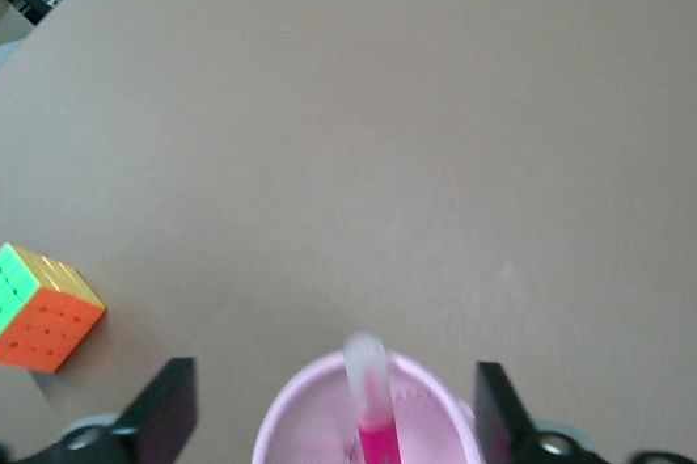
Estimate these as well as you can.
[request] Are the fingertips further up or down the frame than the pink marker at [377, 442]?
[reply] Up.
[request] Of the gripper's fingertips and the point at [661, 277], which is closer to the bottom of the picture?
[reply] The gripper's fingertips.
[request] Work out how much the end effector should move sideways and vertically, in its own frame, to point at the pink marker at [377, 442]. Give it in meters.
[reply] Right: 0.014 m, then down: 0.035 m.
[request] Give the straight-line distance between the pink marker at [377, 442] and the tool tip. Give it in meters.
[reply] 0.050 m.
